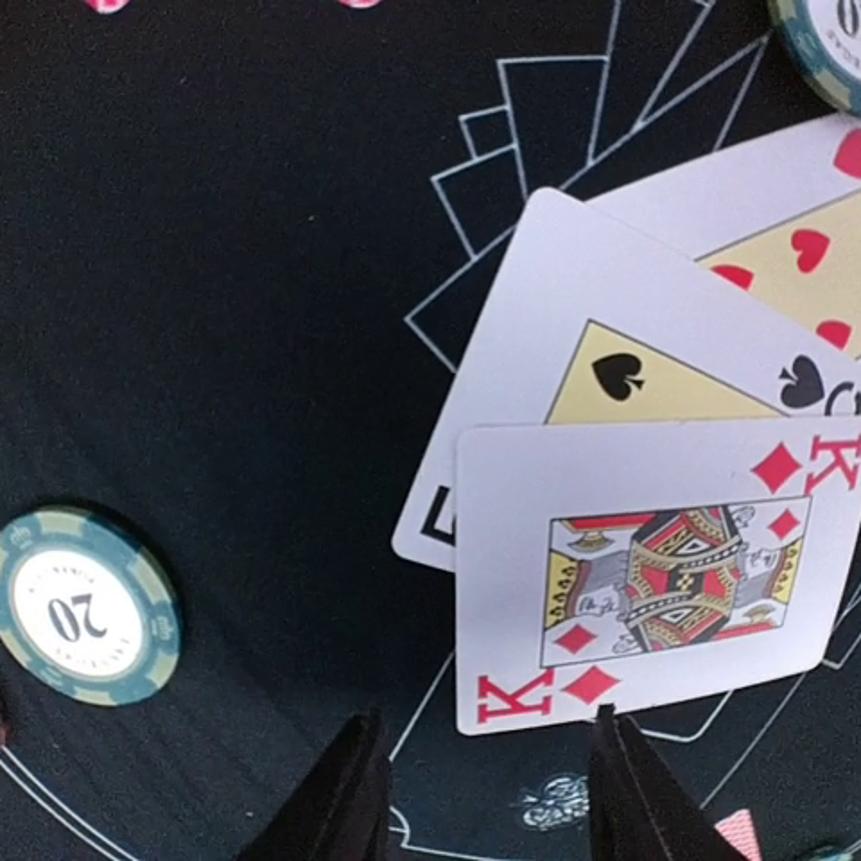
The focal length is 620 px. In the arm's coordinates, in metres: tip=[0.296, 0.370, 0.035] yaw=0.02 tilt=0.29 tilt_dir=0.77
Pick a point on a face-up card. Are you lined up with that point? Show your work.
Face-up card: at (657, 564)
Where the gripper would land: (472, 687)
Gap right in the image ≈ 0.035 m
Gap up in the image ≈ 0.023 m
Image right, in the arm's axes = (cos(yaw), sin(yaw)) = (cos(0.02), sin(0.02)) = (1.000, 0.020)
Image up, in the arm's axes = (-sin(yaw), cos(yaw)) = (-0.020, 1.000)
Move = gap right · image right + gap up · image up = 0.035 · (1.000, 0.020) + 0.023 · (-0.020, 1.000) = (0.035, 0.024) m
Target = tip + move = (0.296, 0.370) + (0.035, 0.024) = (0.331, 0.394) m
Length of the move = √(0.035² + 0.024²) = 0.042 m
Lined up (within 0.02 m)? 0.042 ≥ 0.02, so no
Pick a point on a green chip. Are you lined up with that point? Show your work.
Green chip: at (79, 596)
Where the gripper would land: (472, 687)
Gap right in the image ≈ -0.068 m
Gap up in the image ≈ 0.026 m
Image right, in the arm's axes = (cos(yaw), sin(yaw)) = (cos(0.02), sin(0.02)) = (1.000, 0.020)
Image up, in the arm's axes = (-sin(yaw), cos(yaw)) = (-0.020, 1.000)
Move = gap right · image right + gap up · image up = -0.068 · (1.000, 0.020) + 0.026 · (-0.020, 1.000) = (-0.069, 0.025) m
Target = tip + move = (0.296, 0.370) + (-0.069, 0.025) = (0.227, 0.395) m
Length of the move = √((-0.069)² + 0.025²) = 0.073 m
Lined up (within 0.02 m)? 0.073 ≥ 0.02, so no
